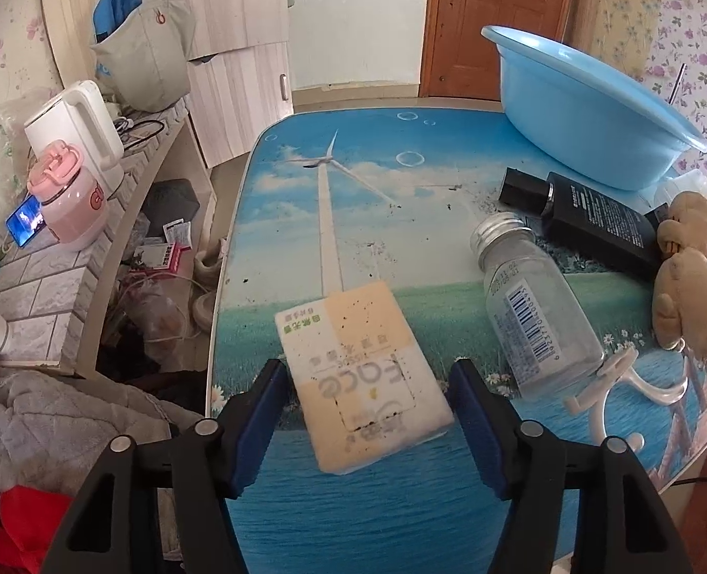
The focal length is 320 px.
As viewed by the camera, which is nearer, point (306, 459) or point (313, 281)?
point (306, 459)

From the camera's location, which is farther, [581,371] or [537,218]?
[537,218]

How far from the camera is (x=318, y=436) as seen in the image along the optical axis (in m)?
0.10

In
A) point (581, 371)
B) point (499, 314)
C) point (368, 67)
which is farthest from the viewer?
point (368, 67)

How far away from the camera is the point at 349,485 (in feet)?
0.32

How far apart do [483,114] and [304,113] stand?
18.0 cm

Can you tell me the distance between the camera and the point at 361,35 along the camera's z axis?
3.794 ft

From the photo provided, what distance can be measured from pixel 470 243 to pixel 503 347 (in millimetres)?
56

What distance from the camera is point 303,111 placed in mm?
1367

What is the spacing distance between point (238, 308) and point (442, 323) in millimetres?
95

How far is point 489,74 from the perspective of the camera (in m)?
1.36

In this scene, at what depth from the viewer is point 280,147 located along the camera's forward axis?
230 mm

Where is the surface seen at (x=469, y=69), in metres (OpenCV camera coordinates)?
(0.620, -1.194, 1.339)

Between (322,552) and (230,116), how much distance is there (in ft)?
3.45

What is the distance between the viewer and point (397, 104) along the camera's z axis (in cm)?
139.6

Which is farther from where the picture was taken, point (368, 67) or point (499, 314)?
point (368, 67)

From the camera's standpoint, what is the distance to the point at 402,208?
18.1 centimetres

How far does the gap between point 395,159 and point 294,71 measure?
4.844ft

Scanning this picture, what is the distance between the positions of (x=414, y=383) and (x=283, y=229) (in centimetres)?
11.4

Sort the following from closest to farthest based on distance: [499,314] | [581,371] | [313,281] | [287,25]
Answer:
[581,371]
[499,314]
[313,281]
[287,25]

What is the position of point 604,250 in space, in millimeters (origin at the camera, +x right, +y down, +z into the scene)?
(146, -21, 141)

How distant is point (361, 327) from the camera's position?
118mm

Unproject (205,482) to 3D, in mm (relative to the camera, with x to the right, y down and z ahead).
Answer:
(-33, 43, 55)
